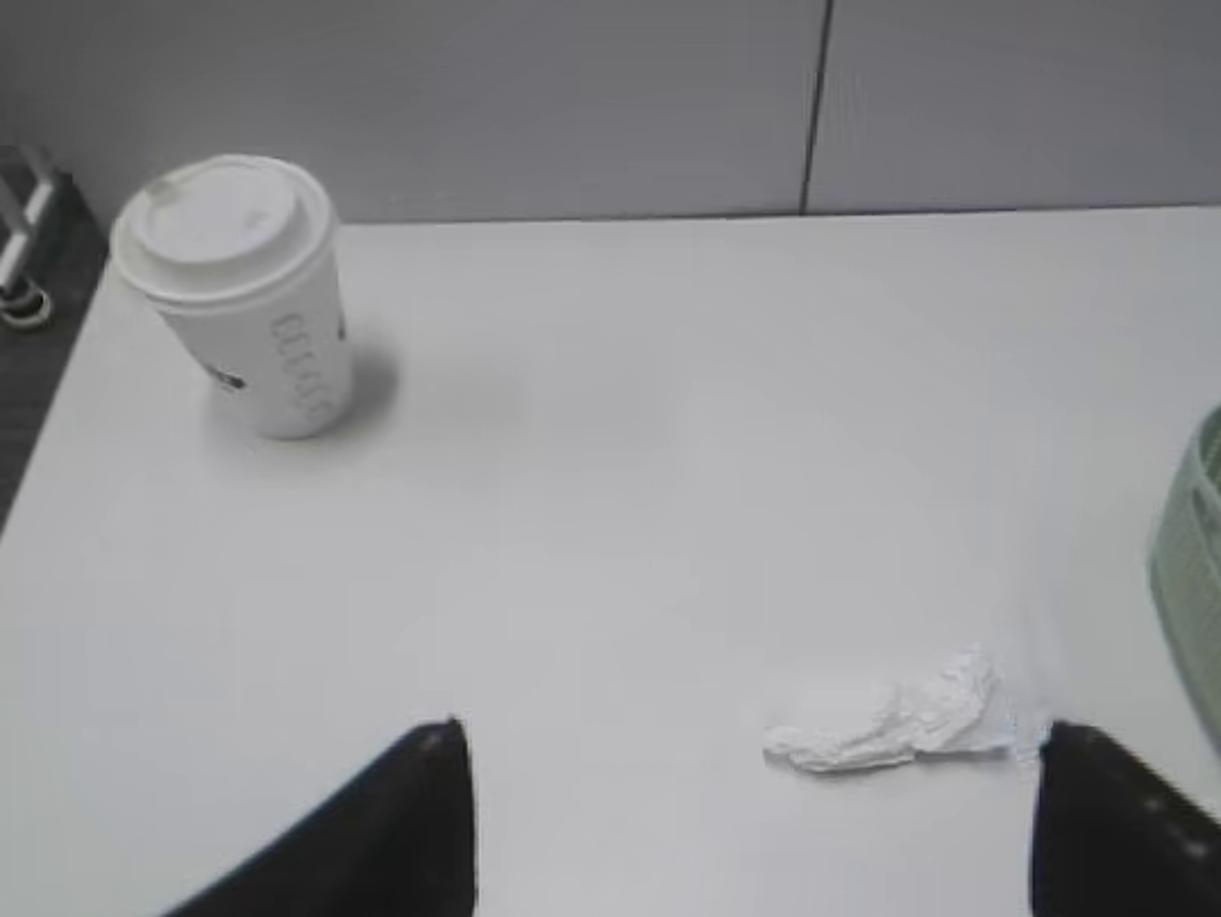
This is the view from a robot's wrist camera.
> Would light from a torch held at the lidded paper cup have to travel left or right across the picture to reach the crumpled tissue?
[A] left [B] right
B
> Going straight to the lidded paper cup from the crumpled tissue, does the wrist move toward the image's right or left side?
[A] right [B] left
B
